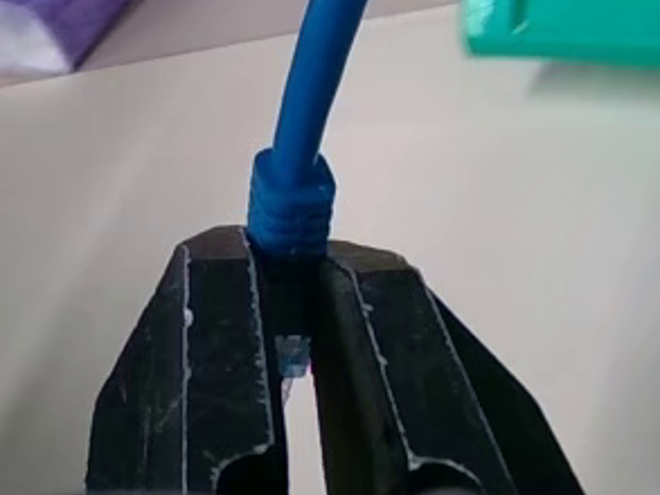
In this image, the depth of the spot at (649, 255) is roughly 8.2 in.
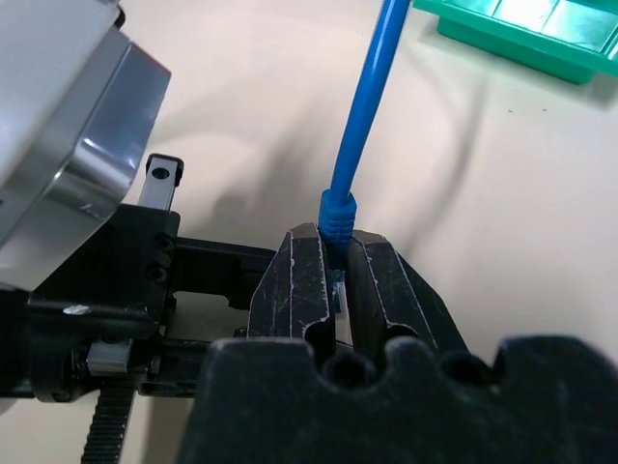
In this image, the depth of the spot at (224, 430) is roughly 1.8 in.
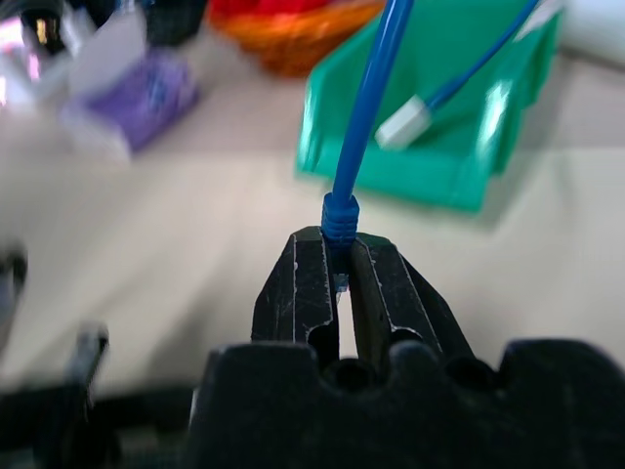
In this image, the depth of the spot at (244, 209) is roughly 10.8 in.
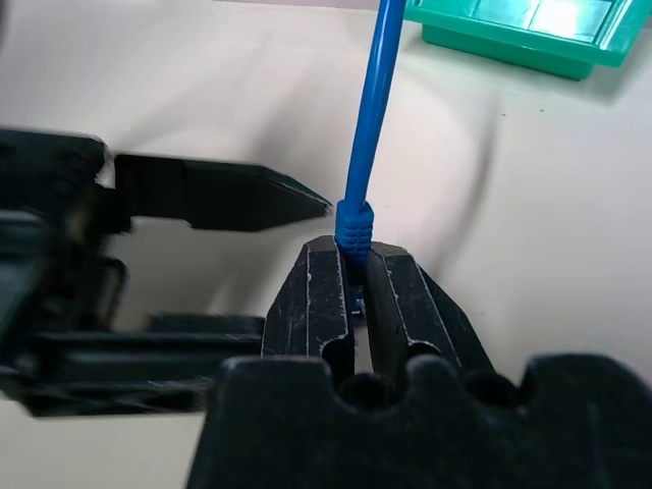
In this image, the depth of the spot at (71, 208) is roughly 4.0 in.
